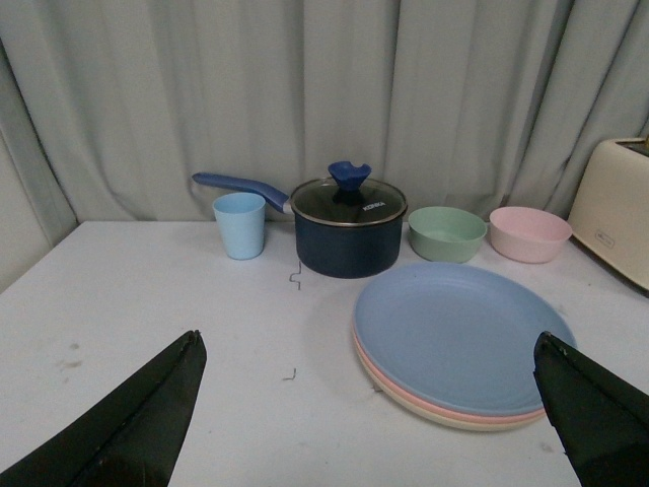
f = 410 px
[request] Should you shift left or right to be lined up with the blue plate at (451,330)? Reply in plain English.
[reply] The blue plate is positioned to the gripper's right.
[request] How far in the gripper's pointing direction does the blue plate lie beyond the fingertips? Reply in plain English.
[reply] For the fingertips to be even with the blue plate, the arm must advance 0.279 m.
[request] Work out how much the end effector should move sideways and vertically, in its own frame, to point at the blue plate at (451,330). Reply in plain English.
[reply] Aligning the claw with the blue plate at (451,330) in the end effector's frame takes 0.138 m right and 0.243 m down.
